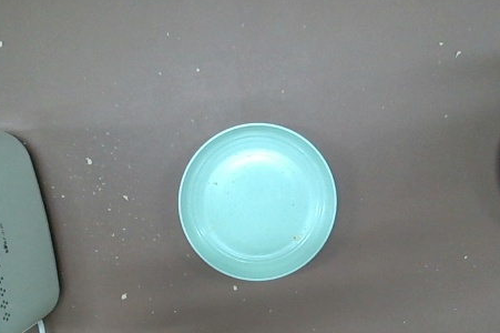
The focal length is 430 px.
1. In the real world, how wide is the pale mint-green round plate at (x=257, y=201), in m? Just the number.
0.200
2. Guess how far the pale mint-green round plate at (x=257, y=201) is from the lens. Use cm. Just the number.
55.8
